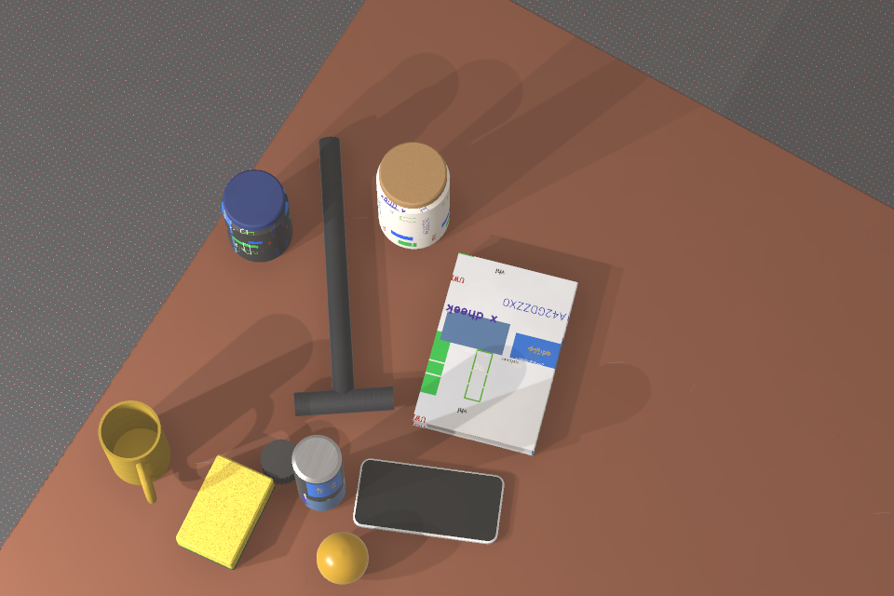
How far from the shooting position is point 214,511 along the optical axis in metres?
2.732

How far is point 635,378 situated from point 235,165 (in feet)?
3.844

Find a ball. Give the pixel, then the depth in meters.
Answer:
(342,558), 2.693 meters

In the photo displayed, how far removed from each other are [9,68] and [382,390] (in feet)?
4.327

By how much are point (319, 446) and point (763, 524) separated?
1.653ft

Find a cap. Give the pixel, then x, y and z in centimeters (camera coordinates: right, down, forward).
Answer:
(278,461), at (-18.5, 17.9, 275.6)

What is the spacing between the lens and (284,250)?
2.850 meters

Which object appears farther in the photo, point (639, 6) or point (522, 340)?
point (639, 6)

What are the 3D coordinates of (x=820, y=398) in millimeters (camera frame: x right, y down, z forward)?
(419, 112, 2809)

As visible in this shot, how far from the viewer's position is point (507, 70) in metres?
2.933

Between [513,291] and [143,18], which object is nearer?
[513,291]

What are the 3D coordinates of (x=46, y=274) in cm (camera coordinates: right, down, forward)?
(-60.1, -3.6, 376.1)

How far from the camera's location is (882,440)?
9.168 ft

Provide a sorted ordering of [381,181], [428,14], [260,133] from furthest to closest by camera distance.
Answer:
[260,133] > [428,14] > [381,181]

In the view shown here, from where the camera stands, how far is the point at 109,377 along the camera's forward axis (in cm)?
371.1

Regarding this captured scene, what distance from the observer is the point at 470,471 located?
9.125 ft

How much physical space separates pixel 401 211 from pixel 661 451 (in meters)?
0.393

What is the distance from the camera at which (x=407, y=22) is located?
116.18 inches

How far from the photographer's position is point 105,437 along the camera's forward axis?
2721 millimetres
